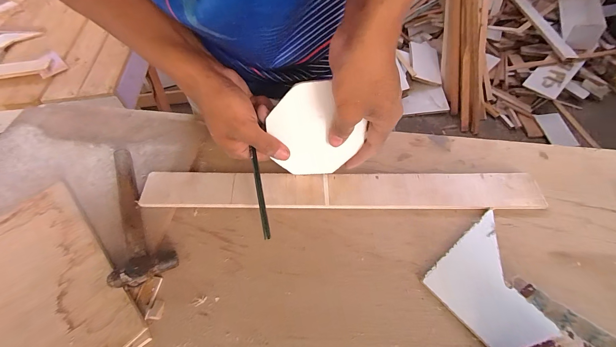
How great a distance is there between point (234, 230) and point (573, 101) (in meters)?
2.128

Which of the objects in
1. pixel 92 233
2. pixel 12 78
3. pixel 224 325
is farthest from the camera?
pixel 12 78

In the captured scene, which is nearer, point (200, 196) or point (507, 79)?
point (200, 196)

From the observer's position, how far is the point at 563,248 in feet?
1.013

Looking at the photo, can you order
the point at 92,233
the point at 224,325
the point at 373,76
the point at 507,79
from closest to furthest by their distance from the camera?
the point at 373,76 → the point at 224,325 → the point at 92,233 → the point at 507,79

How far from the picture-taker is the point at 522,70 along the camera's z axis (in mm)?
1571

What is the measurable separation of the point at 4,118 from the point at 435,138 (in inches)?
45.28

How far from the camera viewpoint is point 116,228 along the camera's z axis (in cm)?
32.0

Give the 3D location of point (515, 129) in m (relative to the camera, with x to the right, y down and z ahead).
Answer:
(1.086, -0.232, 1.436)

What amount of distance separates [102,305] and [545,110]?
206.4 cm

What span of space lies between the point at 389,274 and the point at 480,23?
5.282ft

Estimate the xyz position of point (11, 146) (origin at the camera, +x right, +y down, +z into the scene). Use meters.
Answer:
(-0.434, -0.040, 0.403)

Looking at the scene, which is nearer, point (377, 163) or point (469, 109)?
point (377, 163)

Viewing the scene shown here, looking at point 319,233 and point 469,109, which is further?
point 469,109

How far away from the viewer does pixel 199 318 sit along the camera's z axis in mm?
281

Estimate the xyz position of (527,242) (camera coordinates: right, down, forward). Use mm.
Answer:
(253, 80, 316)

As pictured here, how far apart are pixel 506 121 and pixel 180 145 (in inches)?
64.74

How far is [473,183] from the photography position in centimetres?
34.4

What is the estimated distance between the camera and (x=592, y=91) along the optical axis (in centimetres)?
155.5

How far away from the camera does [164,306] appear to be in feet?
0.940

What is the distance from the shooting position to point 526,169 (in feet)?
1.196

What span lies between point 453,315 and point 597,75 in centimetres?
228.3

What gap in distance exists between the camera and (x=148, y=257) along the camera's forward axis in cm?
29.8
